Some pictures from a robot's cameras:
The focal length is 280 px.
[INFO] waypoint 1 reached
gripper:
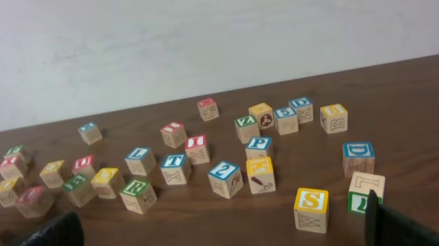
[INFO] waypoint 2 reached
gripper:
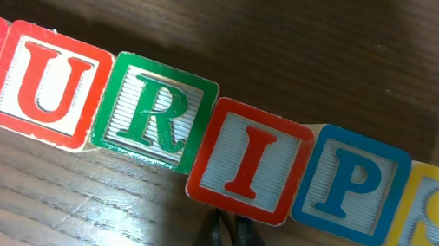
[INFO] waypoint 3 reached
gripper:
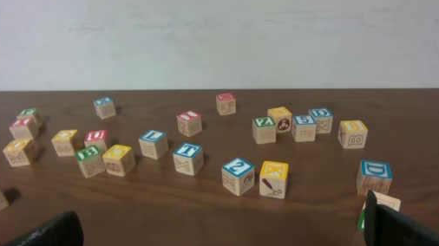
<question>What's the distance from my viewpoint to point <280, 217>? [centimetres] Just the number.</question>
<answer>30.5</answer>
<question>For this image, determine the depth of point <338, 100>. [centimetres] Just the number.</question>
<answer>54.7</answer>
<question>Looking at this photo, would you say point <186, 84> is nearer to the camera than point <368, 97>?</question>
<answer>No.</answer>
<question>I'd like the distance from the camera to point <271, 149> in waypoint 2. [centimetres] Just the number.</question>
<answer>7.9</answer>
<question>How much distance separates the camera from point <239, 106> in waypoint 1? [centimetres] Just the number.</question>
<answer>55.3</answer>
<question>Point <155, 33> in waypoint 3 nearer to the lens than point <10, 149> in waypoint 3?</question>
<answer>No.</answer>
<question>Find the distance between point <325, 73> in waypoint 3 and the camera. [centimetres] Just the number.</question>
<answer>59.0</answer>
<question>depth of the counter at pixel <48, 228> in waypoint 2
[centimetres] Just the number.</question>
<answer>10.6</answer>
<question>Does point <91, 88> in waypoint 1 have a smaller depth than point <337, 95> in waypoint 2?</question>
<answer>No.</answer>
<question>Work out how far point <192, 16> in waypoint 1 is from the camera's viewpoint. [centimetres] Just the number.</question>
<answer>55.9</answer>
